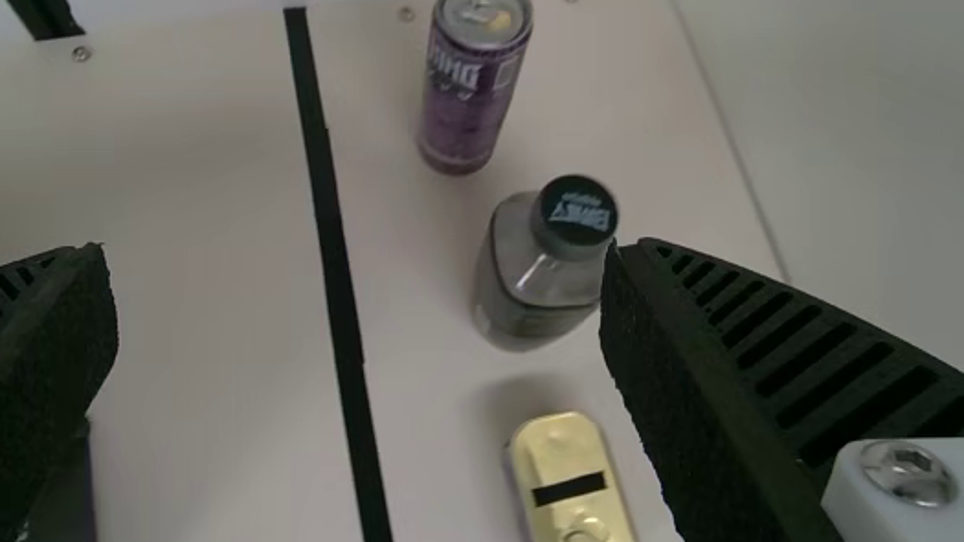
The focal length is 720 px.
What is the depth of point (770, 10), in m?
0.485
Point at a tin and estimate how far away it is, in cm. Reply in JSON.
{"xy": [483, 15], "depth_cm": 40.2}
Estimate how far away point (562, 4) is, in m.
0.599
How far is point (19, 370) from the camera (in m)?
0.086
